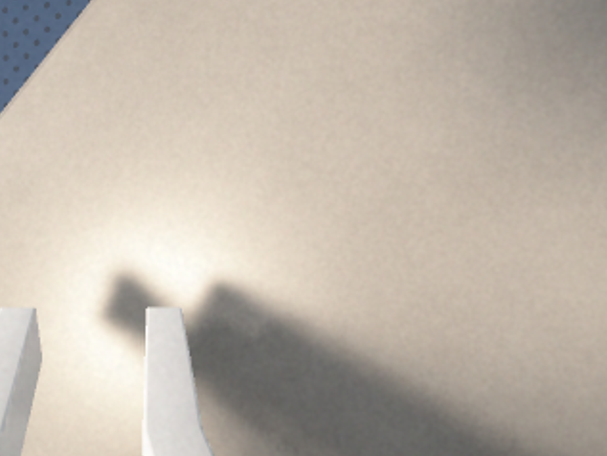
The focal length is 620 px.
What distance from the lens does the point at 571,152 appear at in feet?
0.318

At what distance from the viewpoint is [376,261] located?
0.101 m

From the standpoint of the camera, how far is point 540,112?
9.7 centimetres

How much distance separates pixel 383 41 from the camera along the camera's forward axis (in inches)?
3.90

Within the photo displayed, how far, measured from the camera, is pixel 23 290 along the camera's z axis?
0.108 m

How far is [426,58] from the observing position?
9.8cm

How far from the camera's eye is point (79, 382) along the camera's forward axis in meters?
0.107

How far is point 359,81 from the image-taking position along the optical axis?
10.0 centimetres
